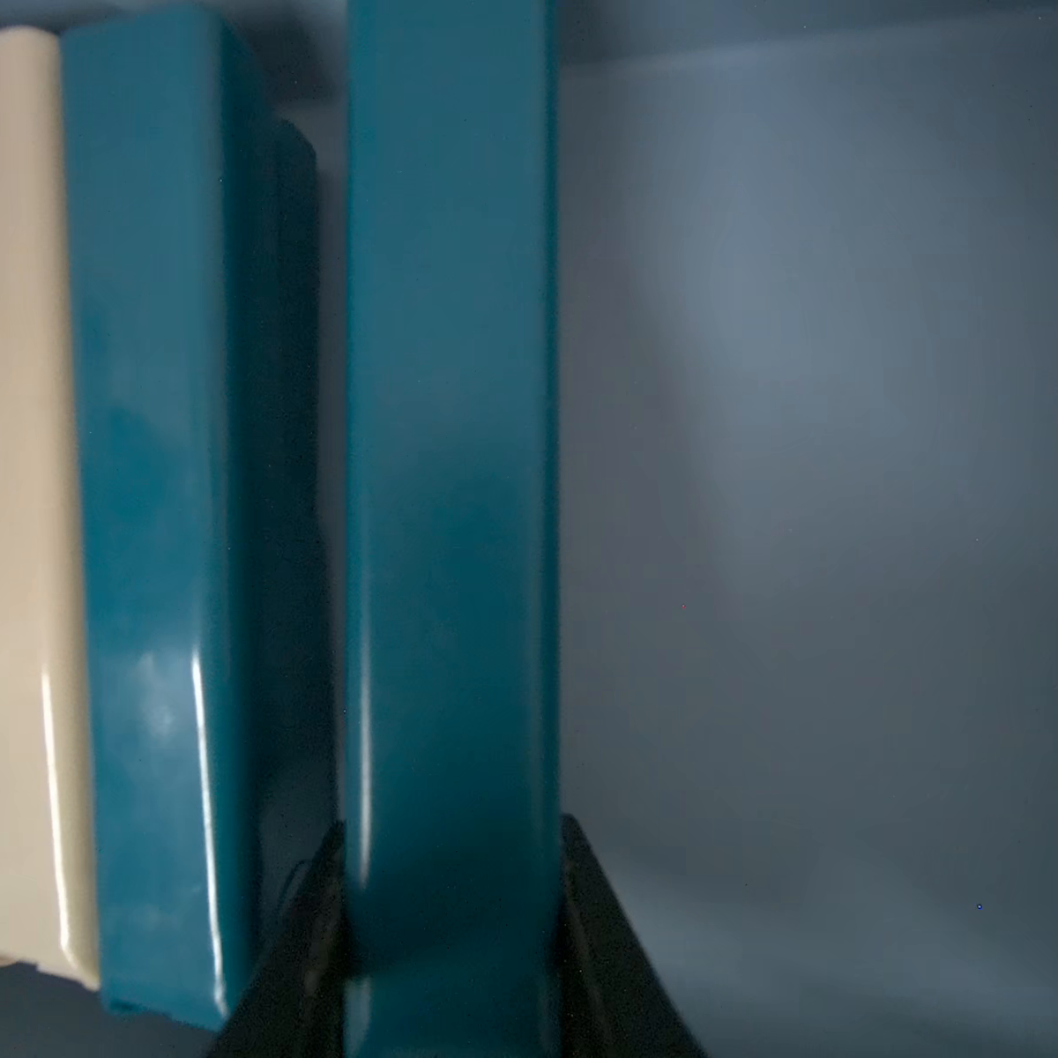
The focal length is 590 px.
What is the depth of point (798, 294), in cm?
9.9
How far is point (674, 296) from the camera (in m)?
0.103
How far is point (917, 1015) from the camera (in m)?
0.100
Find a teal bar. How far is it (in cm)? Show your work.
Position in the image: (450, 63)
Edge pixels: (347, 528), (555, 529)
Apparent size = sqrt((555 - 347)**2 + (529 - 528)**2) = 208 px
Real size ~ 2.6 cm
Depth = focal length * real size / apparent size = 590 * 2.6 / 208 = 7.4 cm
